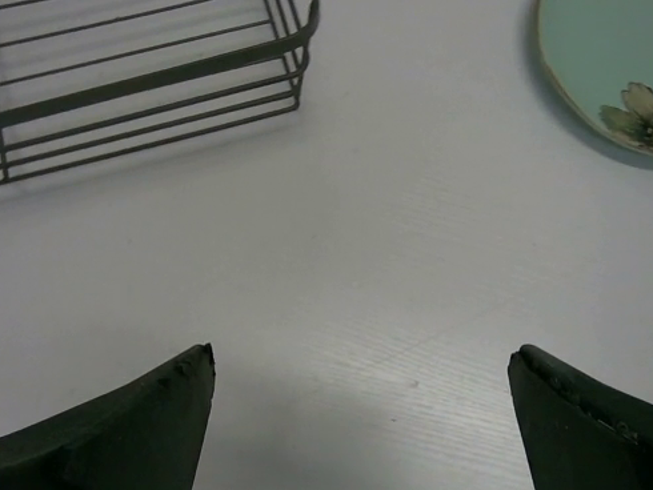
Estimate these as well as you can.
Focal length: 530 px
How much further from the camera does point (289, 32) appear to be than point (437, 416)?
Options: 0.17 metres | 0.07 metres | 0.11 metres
0.07 metres
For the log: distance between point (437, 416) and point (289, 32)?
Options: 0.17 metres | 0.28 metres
0.28 metres
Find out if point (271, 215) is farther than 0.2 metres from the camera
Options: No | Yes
Yes
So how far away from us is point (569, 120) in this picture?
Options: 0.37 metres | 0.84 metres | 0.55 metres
0.37 metres
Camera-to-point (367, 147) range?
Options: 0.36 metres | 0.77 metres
0.36 metres
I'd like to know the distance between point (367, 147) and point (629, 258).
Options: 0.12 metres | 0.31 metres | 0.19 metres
0.19 metres
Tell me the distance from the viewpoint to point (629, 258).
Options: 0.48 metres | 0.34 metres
0.34 metres
